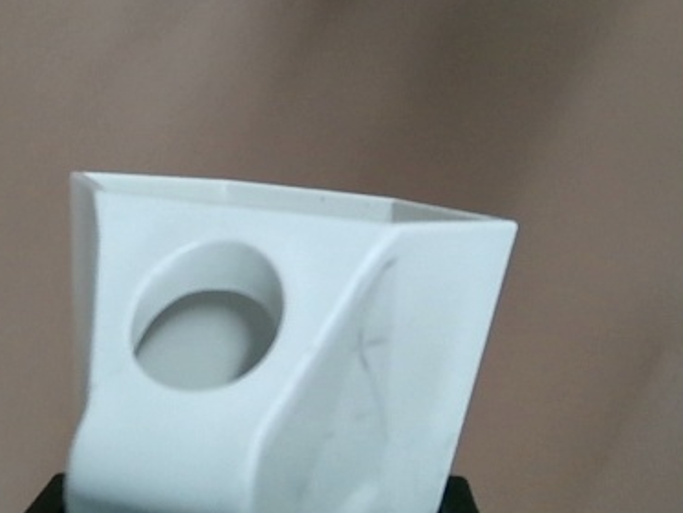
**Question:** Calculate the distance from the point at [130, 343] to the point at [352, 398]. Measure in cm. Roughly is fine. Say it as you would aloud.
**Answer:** Four centimetres.

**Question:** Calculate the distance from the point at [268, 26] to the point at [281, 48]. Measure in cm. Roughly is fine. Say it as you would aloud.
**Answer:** Two centimetres.

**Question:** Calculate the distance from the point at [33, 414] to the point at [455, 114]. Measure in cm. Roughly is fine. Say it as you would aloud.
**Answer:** Thirty-seven centimetres.

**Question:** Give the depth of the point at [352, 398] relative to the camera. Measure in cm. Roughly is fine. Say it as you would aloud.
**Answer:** Eleven centimetres.

